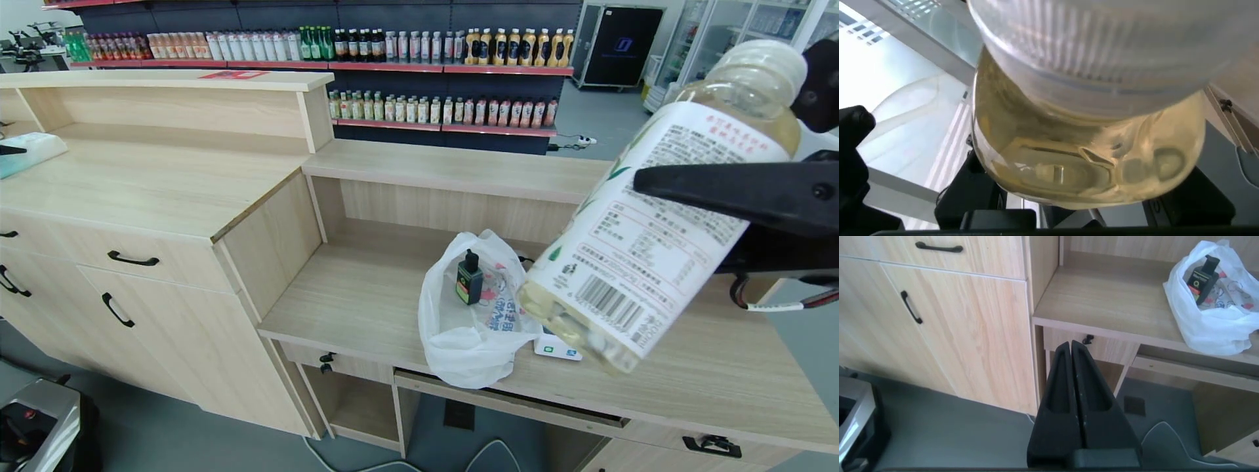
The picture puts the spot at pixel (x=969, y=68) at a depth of 180.0 centimetres.
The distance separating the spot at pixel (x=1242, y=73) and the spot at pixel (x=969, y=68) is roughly 174.2 centimetres.
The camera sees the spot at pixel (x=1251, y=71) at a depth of 50.4 centimetres.
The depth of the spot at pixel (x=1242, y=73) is 51.7 centimetres.
